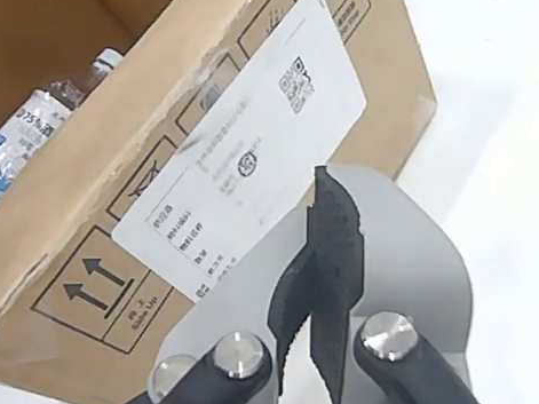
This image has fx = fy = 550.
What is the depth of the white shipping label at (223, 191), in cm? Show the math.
Actual size ≈ 12.8 cm
Opposite edges: (159, 273), (342, 44)
Apparent size = √((342 - 159)² + (273 - 44)²) = 293 px
Distance from the camera = focal length · actual size / apparent size = 550 · 12.8 / 293 = 24.0 cm
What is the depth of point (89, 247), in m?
0.184
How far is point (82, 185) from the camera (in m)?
0.188
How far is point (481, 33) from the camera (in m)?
0.358
